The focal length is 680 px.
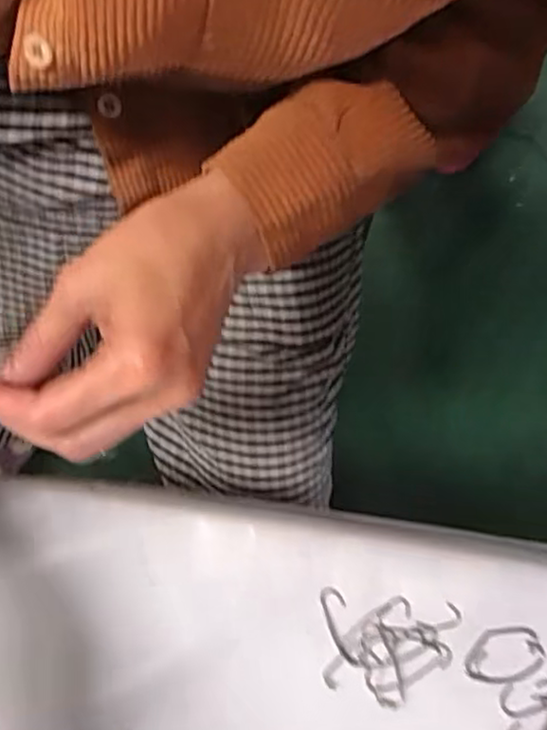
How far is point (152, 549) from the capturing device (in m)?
0.341

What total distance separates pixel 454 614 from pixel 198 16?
0.292 m

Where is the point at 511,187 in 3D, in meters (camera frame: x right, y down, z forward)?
(0.445, -0.333, 1.314)

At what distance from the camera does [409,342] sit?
3.852 ft

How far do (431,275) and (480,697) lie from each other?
37.74 inches

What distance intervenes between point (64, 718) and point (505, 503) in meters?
0.921

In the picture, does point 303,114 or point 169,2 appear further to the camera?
point 303,114

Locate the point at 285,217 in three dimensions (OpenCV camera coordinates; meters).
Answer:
(0.005, -0.060, 0.281)

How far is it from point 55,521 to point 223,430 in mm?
159

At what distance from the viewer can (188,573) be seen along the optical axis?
0.339 meters

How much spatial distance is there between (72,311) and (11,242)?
0.703 feet

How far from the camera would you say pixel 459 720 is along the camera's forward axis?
33.1cm

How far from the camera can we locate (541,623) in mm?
344

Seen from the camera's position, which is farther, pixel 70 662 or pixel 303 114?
pixel 70 662

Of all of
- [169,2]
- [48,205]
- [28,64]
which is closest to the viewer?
[169,2]

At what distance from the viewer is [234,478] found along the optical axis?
1.579 feet

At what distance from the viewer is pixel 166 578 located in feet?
1.107

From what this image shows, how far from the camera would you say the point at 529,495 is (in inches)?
44.88

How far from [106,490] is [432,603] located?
0.578 ft

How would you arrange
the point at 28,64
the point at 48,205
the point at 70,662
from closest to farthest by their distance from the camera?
the point at 28,64 → the point at 70,662 → the point at 48,205

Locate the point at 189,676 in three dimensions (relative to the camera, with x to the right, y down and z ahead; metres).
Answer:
(-0.042, 0.153, 0.328)

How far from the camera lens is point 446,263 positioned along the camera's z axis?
126.0 centimetres
